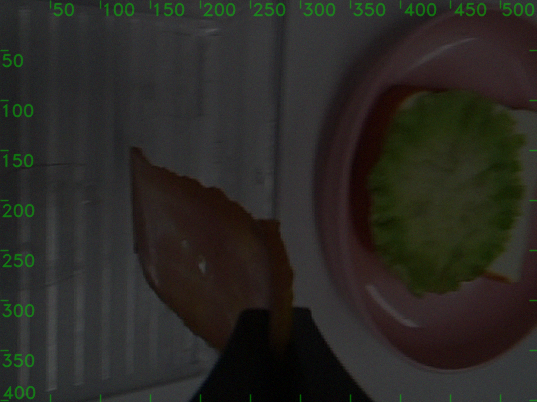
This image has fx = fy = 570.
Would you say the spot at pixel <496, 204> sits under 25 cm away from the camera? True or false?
False

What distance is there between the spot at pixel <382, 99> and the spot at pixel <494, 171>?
Roughly 8.2 cm.

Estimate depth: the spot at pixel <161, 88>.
Its depth is about 26.1 cm.

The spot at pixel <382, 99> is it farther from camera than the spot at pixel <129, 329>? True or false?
True

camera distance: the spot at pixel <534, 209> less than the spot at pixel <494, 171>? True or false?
False

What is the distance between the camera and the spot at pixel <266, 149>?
That's 29.3 cm.

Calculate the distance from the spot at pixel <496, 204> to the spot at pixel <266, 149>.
14.6 cm

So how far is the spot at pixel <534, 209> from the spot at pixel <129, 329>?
About 27.8 cm, straight-line.

